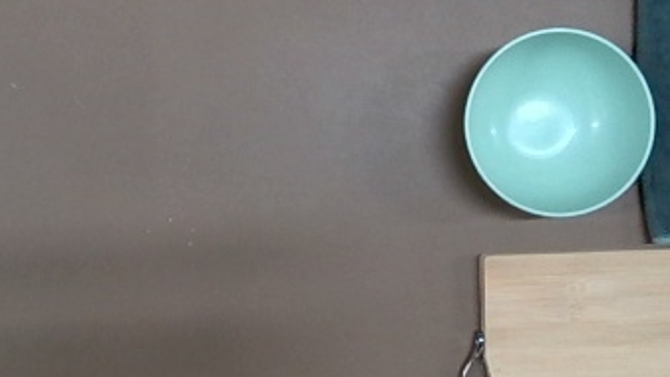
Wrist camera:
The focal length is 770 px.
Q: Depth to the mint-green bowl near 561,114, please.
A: It's about 0.579 meters away.
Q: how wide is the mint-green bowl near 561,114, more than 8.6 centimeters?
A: Yes.
